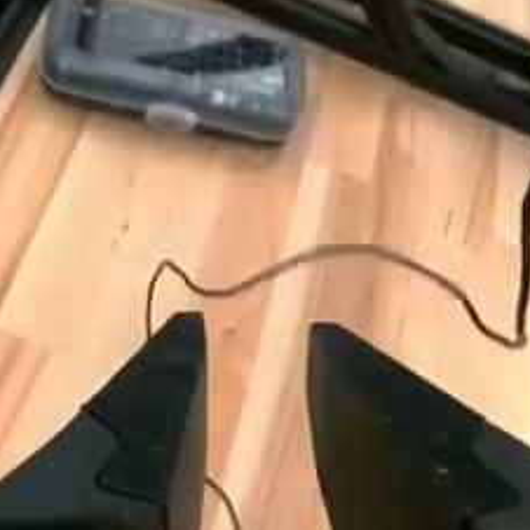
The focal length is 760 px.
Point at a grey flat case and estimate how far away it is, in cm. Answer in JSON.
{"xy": [174, 59], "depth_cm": 44.1}
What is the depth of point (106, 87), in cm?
42.5
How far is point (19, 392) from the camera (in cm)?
35.7
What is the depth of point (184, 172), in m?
0.441
